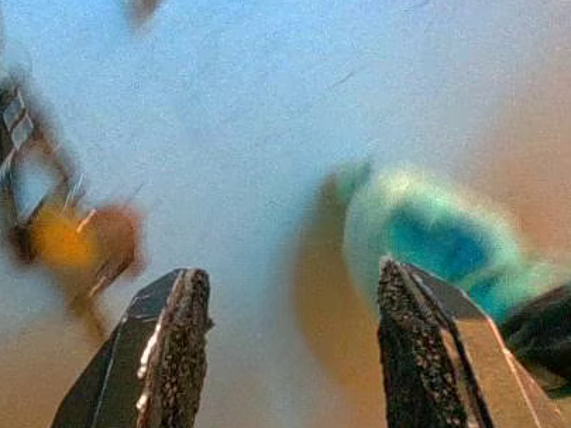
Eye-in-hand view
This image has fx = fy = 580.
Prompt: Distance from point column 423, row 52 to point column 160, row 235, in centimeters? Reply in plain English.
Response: A straight line from point column 160, row 235 to point column 423, row 52 would be 12.0 cm long.

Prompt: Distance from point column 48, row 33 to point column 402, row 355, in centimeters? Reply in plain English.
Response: A straight line from point column 402, row 355 to point column 48, row 33 would be 11.3 cm long.

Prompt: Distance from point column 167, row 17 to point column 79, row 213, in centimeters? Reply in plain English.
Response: A straight line from point column 79, row 213 to point column 167, row 17 would be 6.0 cm long.

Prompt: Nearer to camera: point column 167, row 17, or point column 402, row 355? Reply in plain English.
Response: Depth-wise, of point column 167, row 17 and point column 402, row 355, the nearer is point column 402, row 355.

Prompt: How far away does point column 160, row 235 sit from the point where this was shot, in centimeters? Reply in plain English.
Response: From the viewpoint of this photo, point column 160, row 235 is 17.3 cm away.

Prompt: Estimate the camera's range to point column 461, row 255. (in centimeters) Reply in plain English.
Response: From the lens, point column 461, row 255 is about 17.8 cm away.

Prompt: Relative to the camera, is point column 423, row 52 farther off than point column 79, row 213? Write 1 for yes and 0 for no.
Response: 1

